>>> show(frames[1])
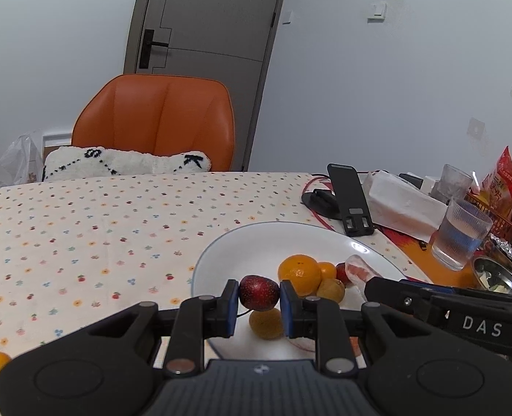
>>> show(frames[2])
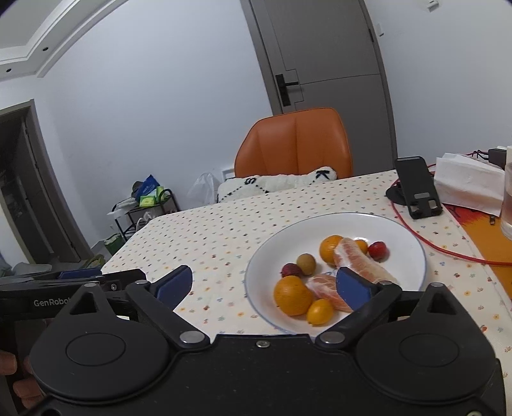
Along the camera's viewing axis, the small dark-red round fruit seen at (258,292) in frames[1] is 0.138 m out.
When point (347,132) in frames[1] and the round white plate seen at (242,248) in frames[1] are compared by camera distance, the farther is point (347,132) in frames[1].
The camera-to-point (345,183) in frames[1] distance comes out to 0.402 m.
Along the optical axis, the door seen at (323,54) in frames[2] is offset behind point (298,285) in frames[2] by 1.135 m.
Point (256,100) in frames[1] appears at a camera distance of 1.695 m.
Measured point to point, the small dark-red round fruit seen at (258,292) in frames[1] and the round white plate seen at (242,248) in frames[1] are 0.115 m apart.
